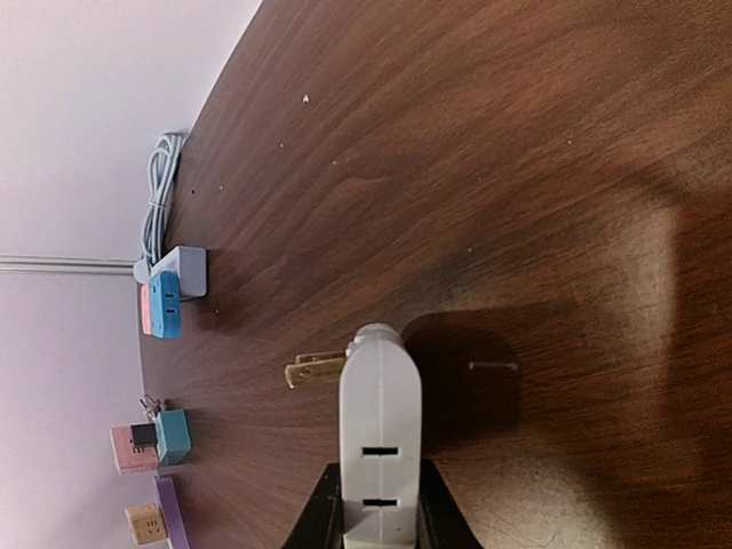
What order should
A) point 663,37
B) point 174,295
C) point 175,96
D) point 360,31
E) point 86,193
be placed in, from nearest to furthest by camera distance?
point 663,37, point 360,31, point 174,295, point 175,96, point 86,193

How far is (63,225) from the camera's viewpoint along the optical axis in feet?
1.910

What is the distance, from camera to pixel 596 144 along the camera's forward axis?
8.5cm

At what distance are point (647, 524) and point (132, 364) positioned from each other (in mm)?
934

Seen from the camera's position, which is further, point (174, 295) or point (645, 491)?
point (174, 295)

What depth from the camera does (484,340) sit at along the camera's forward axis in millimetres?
111

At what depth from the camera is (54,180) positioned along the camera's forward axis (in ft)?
1.484

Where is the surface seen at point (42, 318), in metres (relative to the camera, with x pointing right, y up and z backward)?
(-0.748, -0.106, -0.658)

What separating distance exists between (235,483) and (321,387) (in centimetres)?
18.0

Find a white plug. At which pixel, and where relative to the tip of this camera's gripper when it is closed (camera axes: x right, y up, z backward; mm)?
(381, 412), offset (0, 26, 17)

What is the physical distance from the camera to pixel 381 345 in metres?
0.077

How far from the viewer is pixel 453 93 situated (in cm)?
12.1

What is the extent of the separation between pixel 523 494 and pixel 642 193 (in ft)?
0.291

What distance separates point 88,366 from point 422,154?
896mm

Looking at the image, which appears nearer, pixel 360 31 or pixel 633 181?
pixel 633 181

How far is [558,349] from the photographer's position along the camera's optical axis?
0.092m

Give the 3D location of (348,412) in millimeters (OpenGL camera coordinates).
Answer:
(-5, -29, -76)

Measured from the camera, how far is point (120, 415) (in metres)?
0.697
